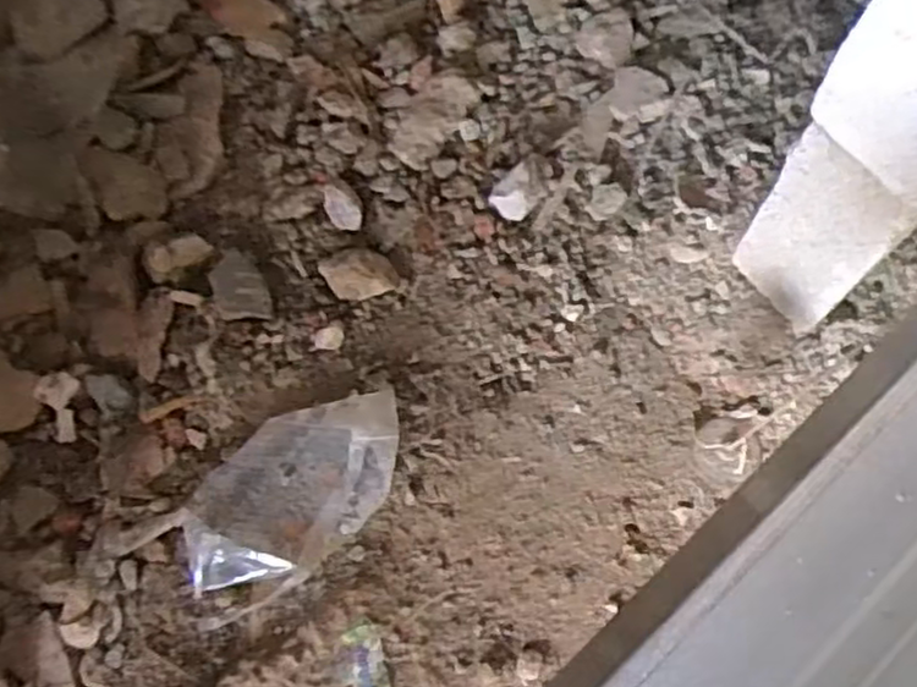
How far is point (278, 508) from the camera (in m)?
0.581
